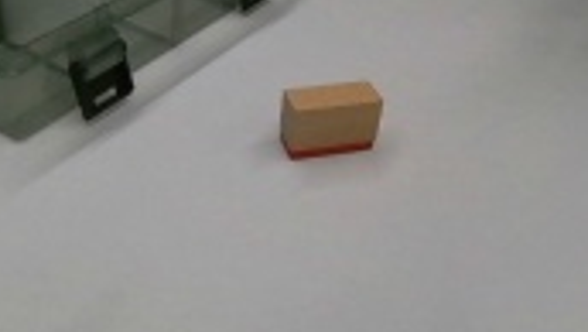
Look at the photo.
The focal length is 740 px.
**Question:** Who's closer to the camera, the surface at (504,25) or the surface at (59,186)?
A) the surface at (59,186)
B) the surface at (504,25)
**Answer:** A

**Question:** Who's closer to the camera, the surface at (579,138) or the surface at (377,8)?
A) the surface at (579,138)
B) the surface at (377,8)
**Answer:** A

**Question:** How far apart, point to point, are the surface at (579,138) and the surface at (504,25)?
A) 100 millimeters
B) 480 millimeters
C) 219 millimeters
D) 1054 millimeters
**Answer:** A

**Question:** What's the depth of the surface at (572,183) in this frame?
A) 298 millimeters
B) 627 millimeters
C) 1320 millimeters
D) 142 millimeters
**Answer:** A

